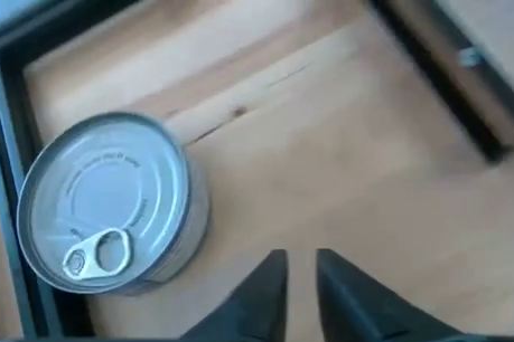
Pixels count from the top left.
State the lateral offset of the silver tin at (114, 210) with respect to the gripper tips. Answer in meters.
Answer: It comes to 0.080 m to the left.
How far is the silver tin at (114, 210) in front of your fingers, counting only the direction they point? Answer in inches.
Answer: Looks like 2.1 in.
